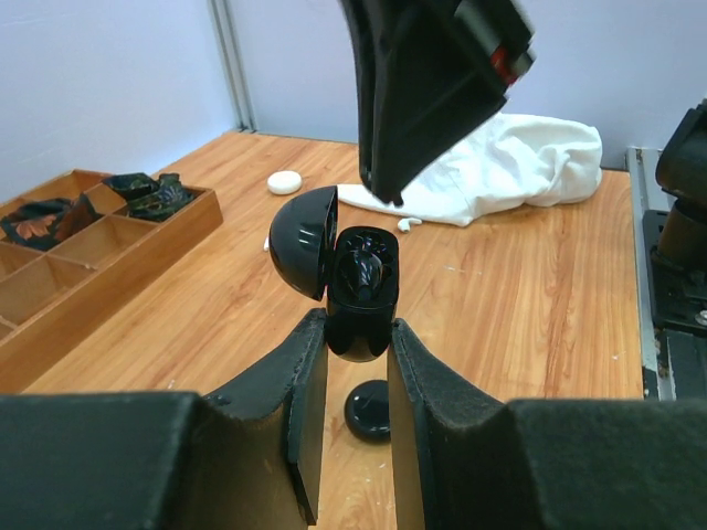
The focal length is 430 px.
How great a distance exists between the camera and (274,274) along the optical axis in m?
0.472

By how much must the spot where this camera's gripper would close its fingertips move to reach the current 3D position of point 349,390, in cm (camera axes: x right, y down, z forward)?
(-0.8, 7.8, 19.3)

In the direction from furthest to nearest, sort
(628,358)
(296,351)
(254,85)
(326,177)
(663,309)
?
(254,85)
(326,177)
(663,309)
(628,358)
(296,351)

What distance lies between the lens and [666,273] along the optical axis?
1.352 ft

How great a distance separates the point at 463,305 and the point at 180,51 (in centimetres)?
68.5

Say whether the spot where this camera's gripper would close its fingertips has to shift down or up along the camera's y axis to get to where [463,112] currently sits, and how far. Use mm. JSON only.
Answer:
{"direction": "up", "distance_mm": 97}

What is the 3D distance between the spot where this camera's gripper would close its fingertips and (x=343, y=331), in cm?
3.1

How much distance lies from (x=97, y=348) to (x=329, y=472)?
0.850ft

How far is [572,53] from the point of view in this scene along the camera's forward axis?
62.6 cm

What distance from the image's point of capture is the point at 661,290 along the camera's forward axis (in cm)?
39.4

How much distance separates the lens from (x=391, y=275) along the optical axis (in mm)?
124

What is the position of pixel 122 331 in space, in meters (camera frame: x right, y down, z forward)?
(-0.232, 0.061, 0.416)

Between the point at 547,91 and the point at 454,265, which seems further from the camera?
the point at 547,91

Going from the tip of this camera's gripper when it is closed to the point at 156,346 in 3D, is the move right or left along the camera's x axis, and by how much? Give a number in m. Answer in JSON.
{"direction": "left", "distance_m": 0.188}

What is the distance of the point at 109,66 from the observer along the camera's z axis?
0.649 meters

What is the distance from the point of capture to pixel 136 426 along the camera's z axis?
0.033 metres

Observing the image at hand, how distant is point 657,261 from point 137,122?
0.764 metres

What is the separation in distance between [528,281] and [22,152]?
25.84 inches

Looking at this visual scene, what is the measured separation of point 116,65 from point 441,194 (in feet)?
1.763

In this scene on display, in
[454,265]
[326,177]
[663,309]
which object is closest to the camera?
[663,309]

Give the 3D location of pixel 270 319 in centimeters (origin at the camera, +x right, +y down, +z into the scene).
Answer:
(-8.7, 4.9, 41.6)

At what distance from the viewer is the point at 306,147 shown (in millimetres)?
762

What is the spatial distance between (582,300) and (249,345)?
31.3 centimetres

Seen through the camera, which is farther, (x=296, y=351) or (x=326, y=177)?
(x=326, y=177)

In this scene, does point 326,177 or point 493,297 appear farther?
point 326,177

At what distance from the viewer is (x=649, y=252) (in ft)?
1.443

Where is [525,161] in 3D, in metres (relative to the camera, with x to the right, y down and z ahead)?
(0.199, -0.130, 0.520)
